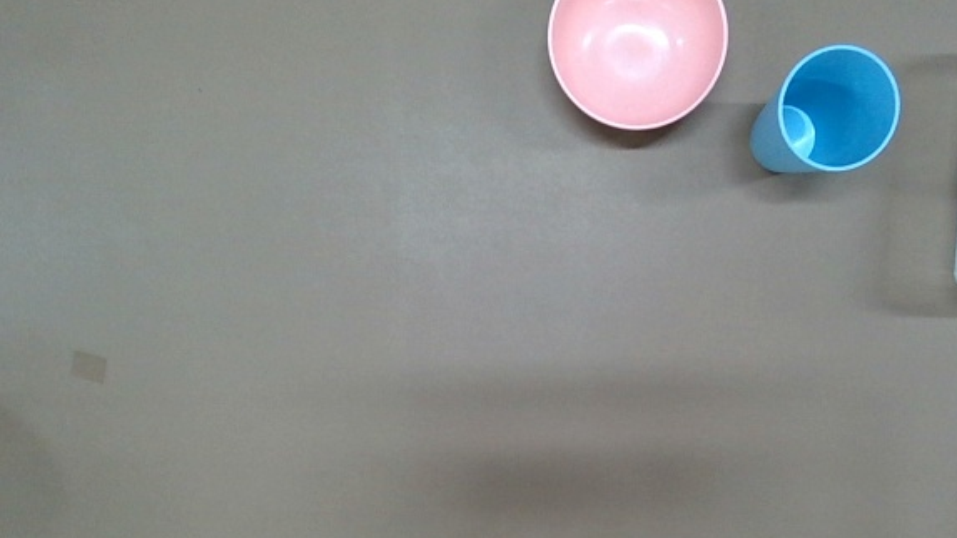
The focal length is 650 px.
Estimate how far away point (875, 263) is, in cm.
54.6
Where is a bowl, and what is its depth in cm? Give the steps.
Pixel: (640, 17)
Edge pixels: (548, 36), (727, 36)
Span in pixels = 727 - 548 = 179 px
True span ≈ 13.3 cm
Distance = focal length × true span / span in pixels = 650 × 13.3 / 179 = 48.3 cm
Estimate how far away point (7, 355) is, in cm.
56.6
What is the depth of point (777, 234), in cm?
54.4
